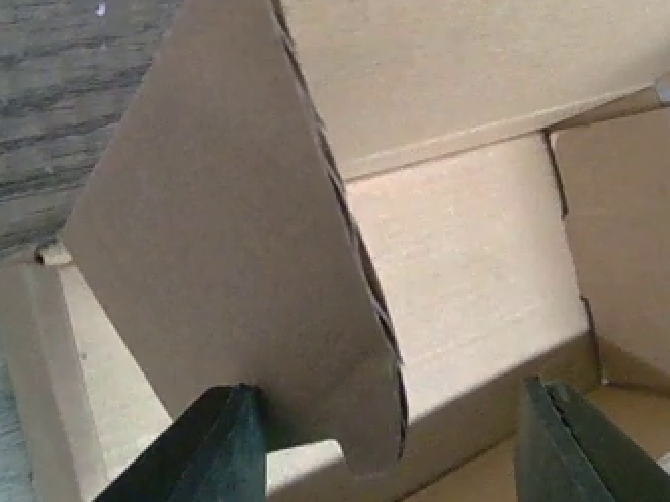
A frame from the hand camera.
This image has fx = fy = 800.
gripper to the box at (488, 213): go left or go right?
From what I can see, right.
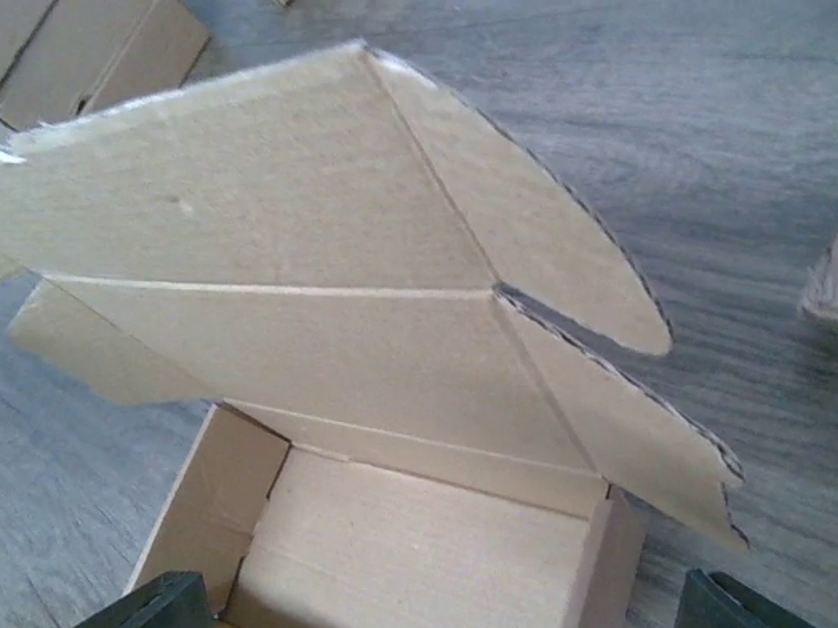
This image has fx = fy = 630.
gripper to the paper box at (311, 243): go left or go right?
From what I can see, left.
